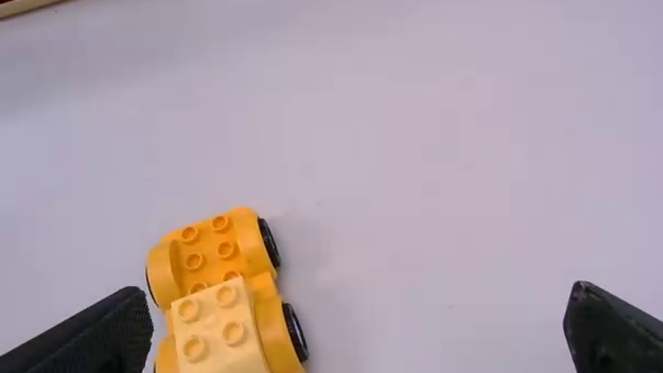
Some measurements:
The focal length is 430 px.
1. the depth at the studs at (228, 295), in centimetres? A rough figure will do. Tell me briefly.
Maybe 18 cm.
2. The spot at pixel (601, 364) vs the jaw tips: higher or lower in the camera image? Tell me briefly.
The spot at pixel (601, 364) is lower in the camera image.
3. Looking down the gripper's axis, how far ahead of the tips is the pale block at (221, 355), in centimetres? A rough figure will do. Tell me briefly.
Still 5 cm.
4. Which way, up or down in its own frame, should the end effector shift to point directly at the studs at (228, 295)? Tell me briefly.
The gripper should go down.
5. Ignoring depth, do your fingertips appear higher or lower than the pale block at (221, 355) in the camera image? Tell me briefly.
In the camera image, the fingertips appear higher than the pale block at (221, 355).
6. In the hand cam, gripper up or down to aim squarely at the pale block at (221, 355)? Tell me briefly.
I'd say down.
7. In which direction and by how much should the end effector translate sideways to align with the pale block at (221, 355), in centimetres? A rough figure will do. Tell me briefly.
I'd say 5 cm left.
